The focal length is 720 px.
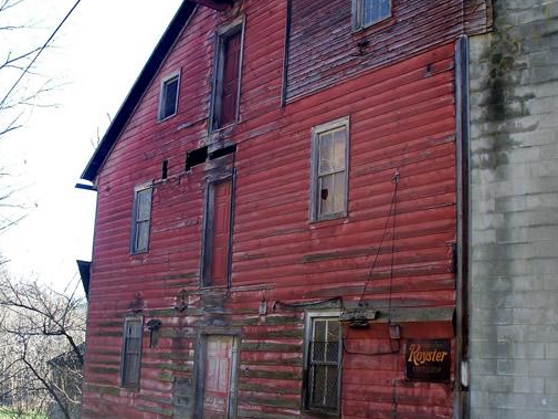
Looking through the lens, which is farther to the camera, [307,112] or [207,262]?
[207,262]

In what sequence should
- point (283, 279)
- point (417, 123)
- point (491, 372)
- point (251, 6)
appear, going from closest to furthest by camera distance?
1. point (491, 372)
2. point (417, 123)
3. point (283, 279)
4. point (251, 6)

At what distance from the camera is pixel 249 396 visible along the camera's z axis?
14.0 meters

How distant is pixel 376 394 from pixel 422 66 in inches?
202

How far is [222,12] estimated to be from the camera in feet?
55.9

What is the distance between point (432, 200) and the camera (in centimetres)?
1063

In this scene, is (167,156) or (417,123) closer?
(417,123)

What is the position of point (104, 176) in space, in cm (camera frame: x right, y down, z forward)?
(-515, -98, 2142)

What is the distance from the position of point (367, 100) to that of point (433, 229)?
9.29ft

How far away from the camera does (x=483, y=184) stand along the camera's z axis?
10006mm

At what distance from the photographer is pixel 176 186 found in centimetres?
1767

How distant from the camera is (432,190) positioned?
1067 cm

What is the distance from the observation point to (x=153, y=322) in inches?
690

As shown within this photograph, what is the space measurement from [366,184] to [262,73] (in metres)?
4.38

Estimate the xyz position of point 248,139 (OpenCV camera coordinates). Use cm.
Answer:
(-65, -147, 1526)

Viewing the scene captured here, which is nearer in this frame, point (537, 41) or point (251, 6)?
point (537, 41)

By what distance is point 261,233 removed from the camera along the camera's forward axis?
1427cm

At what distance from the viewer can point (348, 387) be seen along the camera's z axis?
11.6 m

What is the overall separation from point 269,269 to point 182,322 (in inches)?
141

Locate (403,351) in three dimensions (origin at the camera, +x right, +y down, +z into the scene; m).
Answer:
(1.87, 2.11, 10.76)

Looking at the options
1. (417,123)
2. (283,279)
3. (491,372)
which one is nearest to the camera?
(491,372)

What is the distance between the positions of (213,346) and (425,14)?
26.9ft

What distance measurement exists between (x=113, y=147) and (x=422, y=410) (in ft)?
44.9
